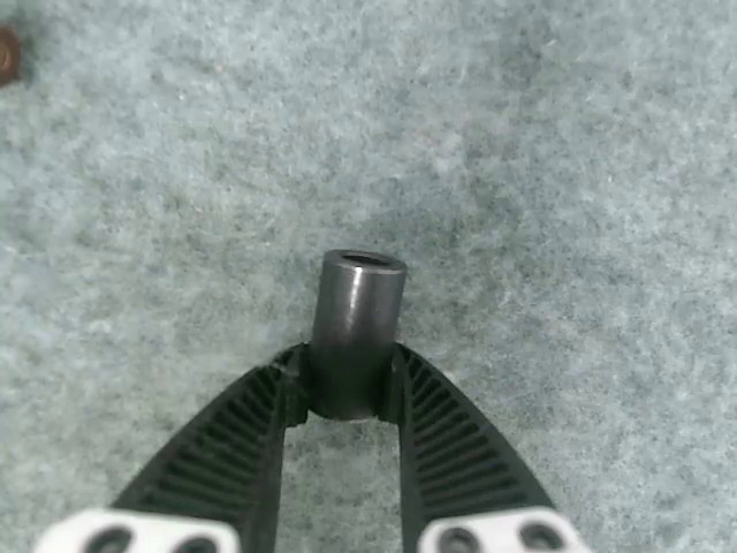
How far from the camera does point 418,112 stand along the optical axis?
0.141 m

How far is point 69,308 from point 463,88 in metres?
0.117

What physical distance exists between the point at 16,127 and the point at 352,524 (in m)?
0.132

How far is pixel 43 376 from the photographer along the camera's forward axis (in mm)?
127

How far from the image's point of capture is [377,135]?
0.140 m

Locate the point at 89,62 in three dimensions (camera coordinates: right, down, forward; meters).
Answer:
(-0.072, -0.053, 0.129)

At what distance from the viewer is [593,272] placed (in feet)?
0.492

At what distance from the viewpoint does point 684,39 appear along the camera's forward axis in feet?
0.505

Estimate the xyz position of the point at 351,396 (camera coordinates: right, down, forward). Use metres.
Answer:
(-0.006, 0.028, 0.119)

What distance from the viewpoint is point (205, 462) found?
0.289 ft

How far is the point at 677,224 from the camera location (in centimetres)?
15.4

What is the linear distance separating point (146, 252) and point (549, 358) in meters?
0.113

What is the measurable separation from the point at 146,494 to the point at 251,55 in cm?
10.6

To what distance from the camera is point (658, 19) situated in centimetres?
15.2
